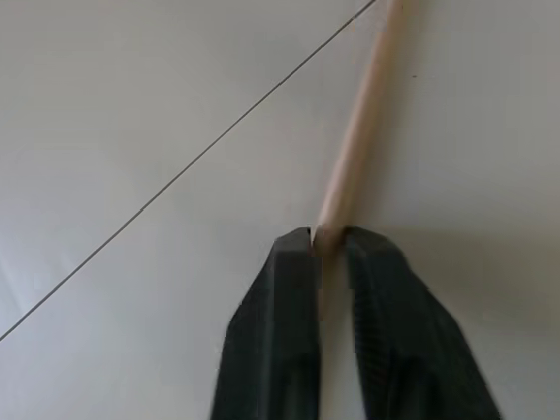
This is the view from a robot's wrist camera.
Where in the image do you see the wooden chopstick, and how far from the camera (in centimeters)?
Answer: x=363, y=117, 10.4 centimeters
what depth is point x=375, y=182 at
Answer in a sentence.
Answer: Point x=375, y=182 is at a depth of 9.9 centimeters.
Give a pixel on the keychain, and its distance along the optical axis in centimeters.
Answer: I don't see any keychain in this image.
